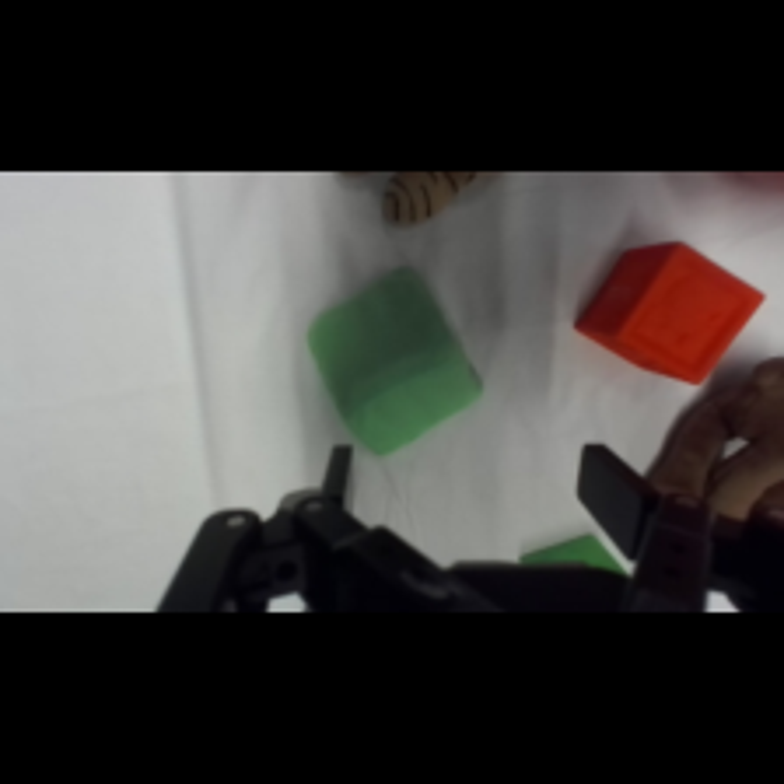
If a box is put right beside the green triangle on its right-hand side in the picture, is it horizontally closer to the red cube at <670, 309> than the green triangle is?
yes
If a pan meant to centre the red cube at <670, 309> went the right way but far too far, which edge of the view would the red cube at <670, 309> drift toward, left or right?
left
